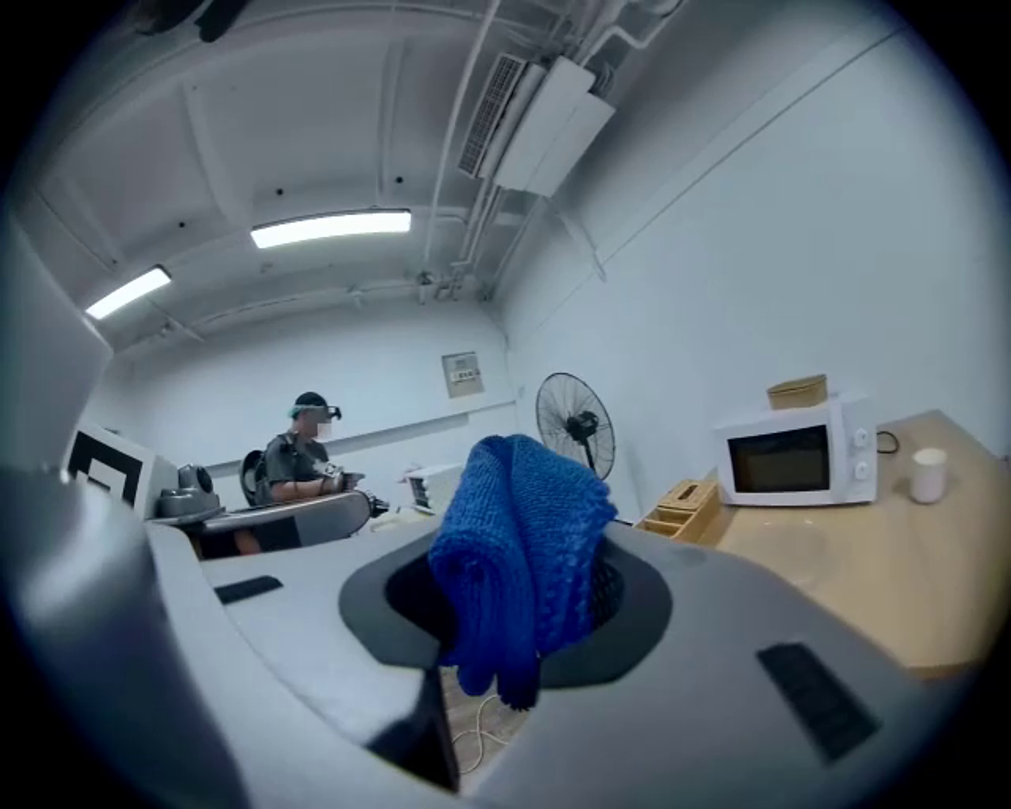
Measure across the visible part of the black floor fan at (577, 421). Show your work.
Physical span ≈ 65.3 cm
Edge pixels: (537, 397), (613, 443)
Span in pixels = sqrt((613 - 537)^2 + (443 - 397)^2) = 89 px
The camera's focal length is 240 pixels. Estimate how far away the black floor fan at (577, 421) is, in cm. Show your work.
Depth = focal length * physical span / span in pixels = 240 * 65.3 / 89 = 176.1 cm
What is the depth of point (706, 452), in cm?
120.0
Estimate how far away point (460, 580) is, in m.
0.061
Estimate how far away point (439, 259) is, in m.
2.694
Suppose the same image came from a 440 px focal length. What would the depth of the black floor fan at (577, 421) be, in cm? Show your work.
Depth = focal length * physical span / span in pixels = 440 * 65.3 / 89 = 322.8 cm
